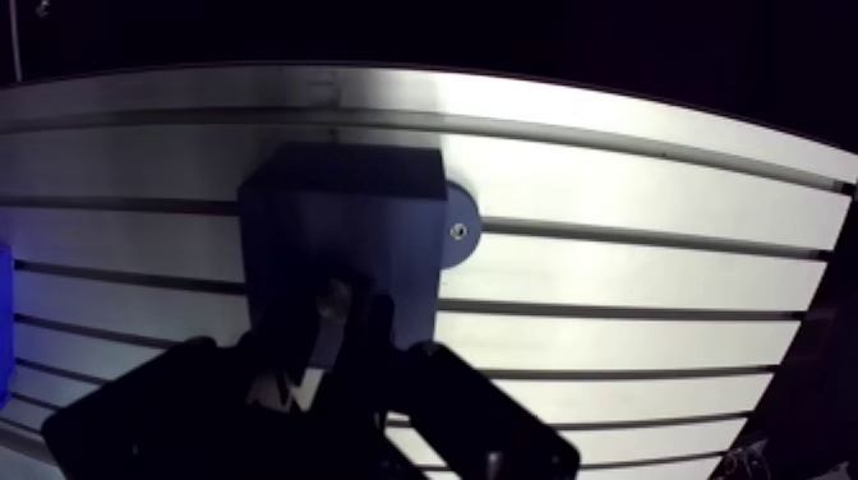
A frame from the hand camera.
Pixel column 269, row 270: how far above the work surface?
around 7.2 centimetres
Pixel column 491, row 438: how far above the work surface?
around 15.4 centimetres
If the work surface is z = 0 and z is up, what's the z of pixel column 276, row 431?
around 15.8 centimetres
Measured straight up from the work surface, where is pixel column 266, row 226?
around 7.0 centimetres
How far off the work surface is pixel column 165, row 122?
around 0.0 centimetres
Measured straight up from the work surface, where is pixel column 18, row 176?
around 0.0 centimetres
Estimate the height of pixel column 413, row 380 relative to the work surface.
around 12.7 centimetres
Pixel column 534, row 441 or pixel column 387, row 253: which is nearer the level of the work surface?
pixel column 387, row 253
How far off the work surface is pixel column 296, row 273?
around 7.2 centimetres
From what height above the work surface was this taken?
around 22.3 centimetres
